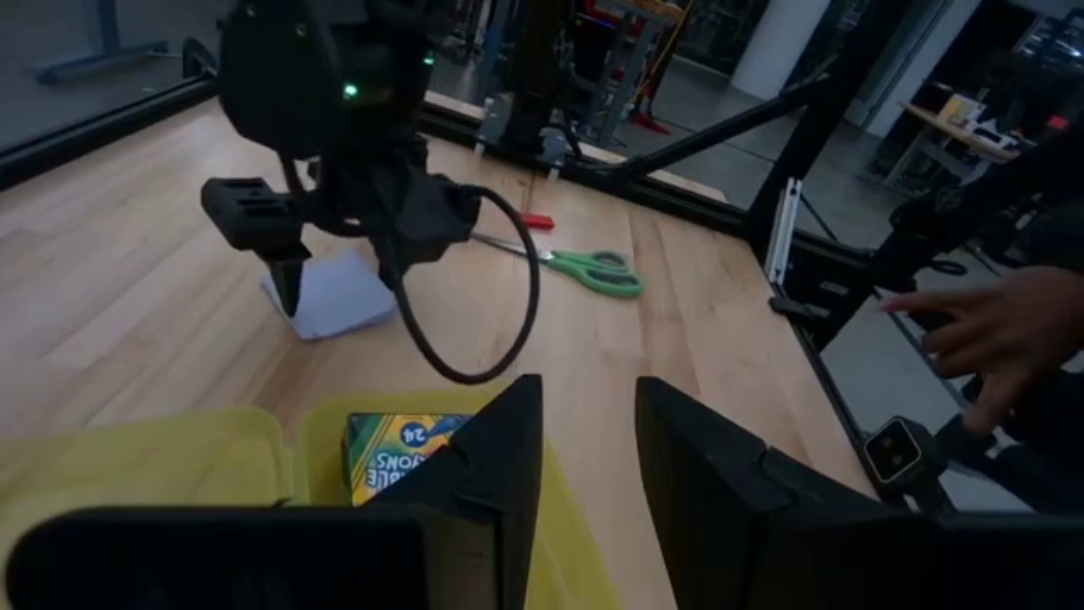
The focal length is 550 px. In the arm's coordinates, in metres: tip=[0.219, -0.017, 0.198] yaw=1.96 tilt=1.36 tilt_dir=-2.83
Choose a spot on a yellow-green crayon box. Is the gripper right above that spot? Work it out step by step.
Yellow-green crayon box: pixel (390, 441)
Where the gripper would land: below the image
Error right in the image: about -0.043 m
Error up in the image: about 0.128 m
Image right, in the arm's axes = (cos(yaw), sin(yaw)) = (cos(1.96), sin(1.96)) = (-0.379, 0.925)
Image up, in the arm's axes = (-sin(yaw), cos(yaw)) = (-0.925, -0.379)
Move = error right * image right + error up * image up = -0.043 * (-0.379, 0.925) + 0.128 * (-0.925, -0.379) = (-0.102, -0.088) m
Target = tip + move = (0.219, -0.017) + (-0.102, -0.088) = (0.117, -0.105) m
Length of the move = sqrt((-0.102)^2 + (-0.088)^2) = 0.135 m
Lined up (within 0.02 m)? 0.135 >= 0.02, so no
